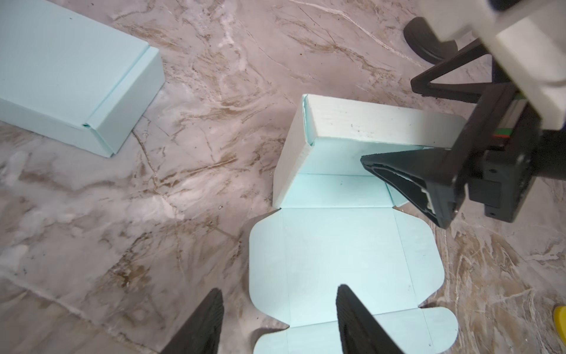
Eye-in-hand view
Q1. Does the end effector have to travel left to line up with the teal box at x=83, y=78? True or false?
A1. true

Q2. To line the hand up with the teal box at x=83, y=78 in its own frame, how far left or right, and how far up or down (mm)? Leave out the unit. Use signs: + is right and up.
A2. (-165, 89)

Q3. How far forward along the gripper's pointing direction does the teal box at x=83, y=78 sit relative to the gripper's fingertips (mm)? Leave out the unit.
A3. 132

